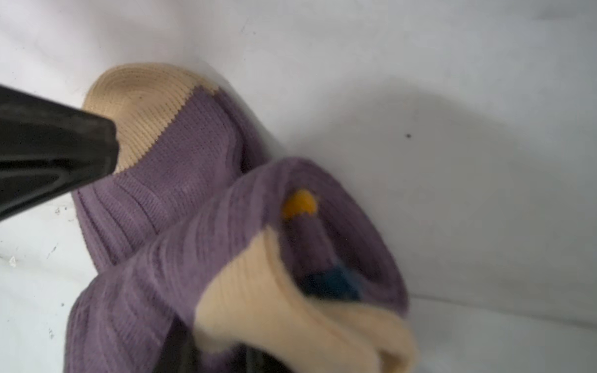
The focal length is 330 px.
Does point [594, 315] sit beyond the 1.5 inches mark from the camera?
yes
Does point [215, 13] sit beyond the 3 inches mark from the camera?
yes
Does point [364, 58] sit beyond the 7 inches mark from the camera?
no
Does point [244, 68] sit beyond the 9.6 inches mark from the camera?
no
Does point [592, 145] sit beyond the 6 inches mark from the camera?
no
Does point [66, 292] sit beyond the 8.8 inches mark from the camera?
no
